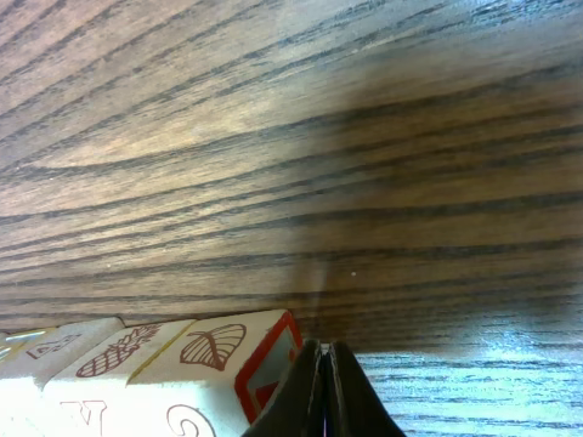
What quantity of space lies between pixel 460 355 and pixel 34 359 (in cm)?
11.8

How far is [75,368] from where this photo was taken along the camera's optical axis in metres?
0.110

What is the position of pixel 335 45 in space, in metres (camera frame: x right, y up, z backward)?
(0.009, 0.036, -0.080)

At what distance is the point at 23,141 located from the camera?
0.123m

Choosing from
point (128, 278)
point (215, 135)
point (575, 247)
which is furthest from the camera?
point (128, 278)

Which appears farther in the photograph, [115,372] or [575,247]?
[115,372]

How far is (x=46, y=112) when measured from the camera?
11.6cm

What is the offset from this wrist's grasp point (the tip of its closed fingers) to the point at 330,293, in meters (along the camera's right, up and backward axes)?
(0.002, 0.016, -0.004)

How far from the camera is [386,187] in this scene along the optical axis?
0.278 ft

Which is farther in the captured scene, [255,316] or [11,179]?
[11,179]

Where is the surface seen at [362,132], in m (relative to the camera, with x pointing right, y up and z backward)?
(0.015, 0.018, -0.083)

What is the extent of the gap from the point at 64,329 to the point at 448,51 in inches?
5.56

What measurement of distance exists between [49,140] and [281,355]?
90 millimetres

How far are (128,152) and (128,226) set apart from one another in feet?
0.071

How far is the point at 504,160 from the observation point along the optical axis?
0.074 metres

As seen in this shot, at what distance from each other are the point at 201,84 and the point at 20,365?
96 mm

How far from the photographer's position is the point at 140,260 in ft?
0.392

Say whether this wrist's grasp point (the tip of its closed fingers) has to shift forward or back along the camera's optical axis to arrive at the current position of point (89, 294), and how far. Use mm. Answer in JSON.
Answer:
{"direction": "forward", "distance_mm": 38}

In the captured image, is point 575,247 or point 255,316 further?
point 255,316

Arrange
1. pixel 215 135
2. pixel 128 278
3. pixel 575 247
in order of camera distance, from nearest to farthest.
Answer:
pixel 575 247
pixel 215 135
pixel 128 278

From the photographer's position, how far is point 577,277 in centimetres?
7.5

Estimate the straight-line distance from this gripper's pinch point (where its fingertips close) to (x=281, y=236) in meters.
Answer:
0.032

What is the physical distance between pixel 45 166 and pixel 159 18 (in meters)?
0.060

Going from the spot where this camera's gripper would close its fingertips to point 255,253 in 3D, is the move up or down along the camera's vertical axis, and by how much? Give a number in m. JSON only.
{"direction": "up", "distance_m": 0.025}

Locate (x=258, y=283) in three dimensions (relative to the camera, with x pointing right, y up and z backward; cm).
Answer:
(-0.9, -1.7, -10.6)

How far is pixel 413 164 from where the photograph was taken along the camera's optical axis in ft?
0.266

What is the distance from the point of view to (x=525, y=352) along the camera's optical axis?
0.275 ft
